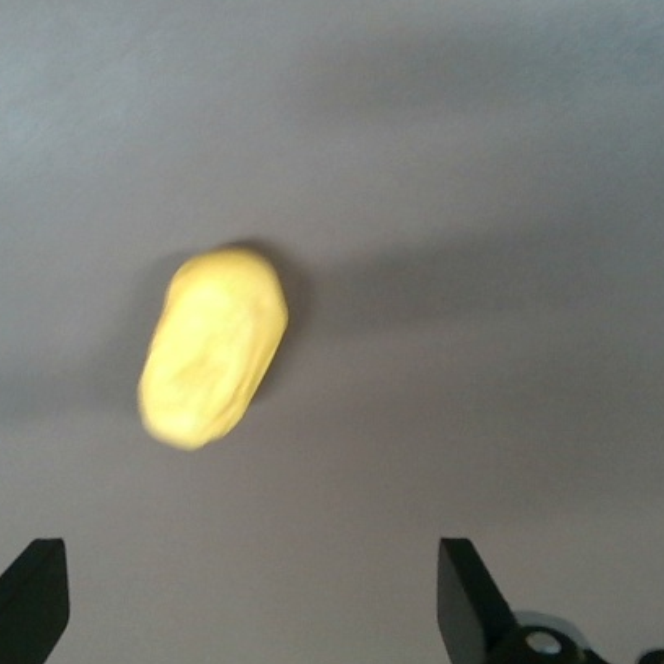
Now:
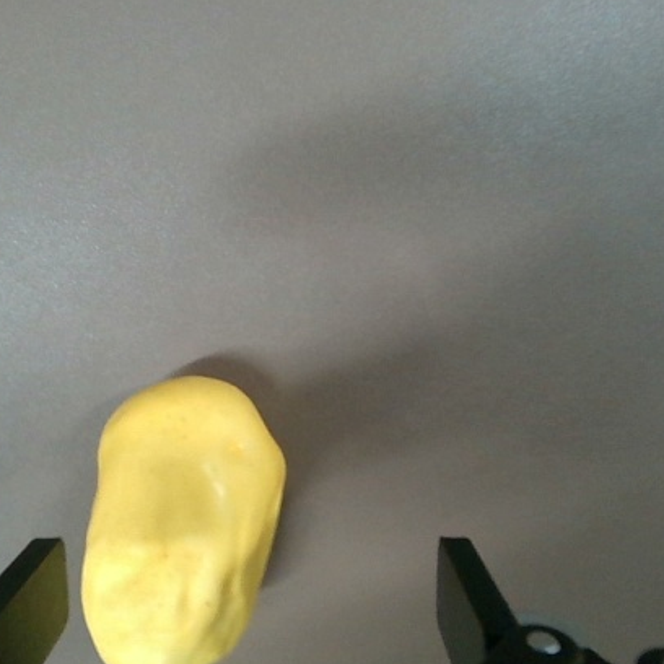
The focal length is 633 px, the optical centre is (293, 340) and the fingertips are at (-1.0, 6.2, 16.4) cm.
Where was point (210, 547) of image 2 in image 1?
[234, 362]
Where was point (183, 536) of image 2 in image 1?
[218, 353]
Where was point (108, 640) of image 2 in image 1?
[155, 407]
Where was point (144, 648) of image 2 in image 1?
[178, 416]
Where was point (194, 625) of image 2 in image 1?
[213, 408]
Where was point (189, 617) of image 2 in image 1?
[211, 403]
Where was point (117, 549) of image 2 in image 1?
[173, 353]
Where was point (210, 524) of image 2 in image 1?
[237, 348]
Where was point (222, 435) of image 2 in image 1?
[259, 297]
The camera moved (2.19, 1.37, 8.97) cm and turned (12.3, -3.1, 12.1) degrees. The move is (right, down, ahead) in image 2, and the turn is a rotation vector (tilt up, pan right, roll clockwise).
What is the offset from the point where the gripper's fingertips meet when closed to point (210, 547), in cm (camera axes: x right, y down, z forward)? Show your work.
In image 1: (234, 362)
Lens distortion: small
Without the rotation = (234, 362) rotated by (-12.3, 3.1, -12.1) degrees = (288, 509)
Disparity in x = 288 - 210 = 78 px
Pixels from centre = 288 - 293 = -5 px
Depth = (focal length · move right - pixels from centre · move ahead) / disparity = (633 · 2.19 - (-5) · 8.97) / 78 = (1386.27 - (-44.85)) / 78 = 1431.12 / 78 = 18.3 cm
Right of the camera = (x - centre x) · depth / focal length = (210 - 293) · 18.3 / 633 = -2.4 cm
Down from the camera = (y - centre y) · depth / focal length = (547 - 340) · 18.3 / 633 = 6.0 cm
Offset = (right, down, depth) - fingertips = (-2.4, 6.0, 18.3) - (-1.0, 6.2, 16.4) = (-1.4, -0.2, 1.9) cm
Would closing now pinch that exact spot? no
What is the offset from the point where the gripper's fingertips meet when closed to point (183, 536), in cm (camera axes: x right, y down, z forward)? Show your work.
In image 1: (218, 353)
Lens distortion: small
Without the rotation = (218, 353) rotated by (-12.3, 3.1, -12.1) degrees = (270, 503)
Disparity in x = 270 - 183 = 87 px
Pixels from centre = 270 - 293 = -23 px
Depth = (focal length · move right - pixels from centre · move ahead) / disparity = (633 · 2.19 - (-23) · 8.97) / 87 = (1386.27 - (-206.31)) / 87 = 1592.58 / 87 = 18.3 cm
Right of the camera = (x - centre x) · depth / focal length = (183 - 293) · 18.3 / 633 = -3.2 cm
Down from the camera = (y - centre y) · depth / focal length = (536 - 340) · 18.3 / 633 = 5.7 cm
Offset = (right, down, depth) - fingertips = (-3.2, 5.7, 18.3) - (-1.0, 6.2, 16.4) = (-2.2, -0.5, 1.9) cm
Would closing now pinch that exact spot? no
